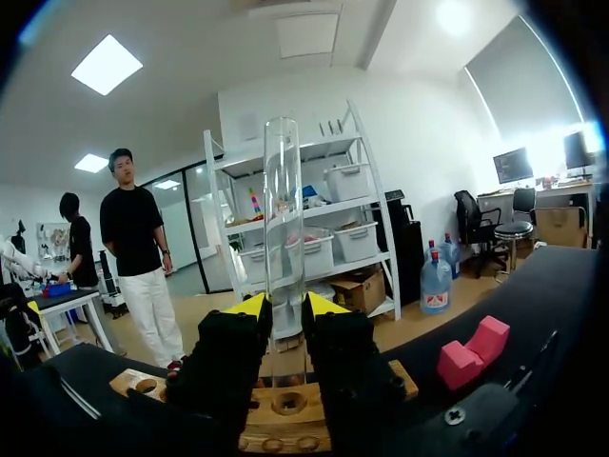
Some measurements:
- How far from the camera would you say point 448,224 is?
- 1.701 m
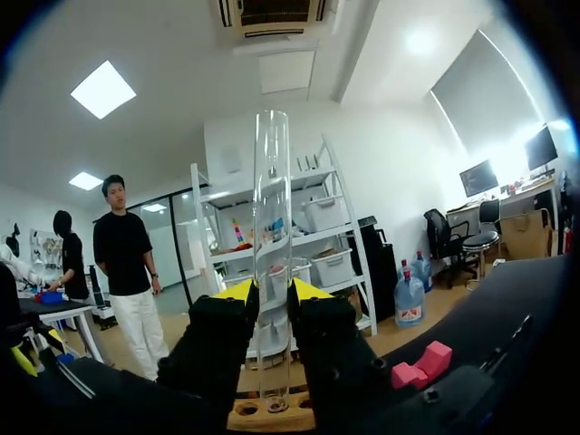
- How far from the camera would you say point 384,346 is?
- 0.991 m
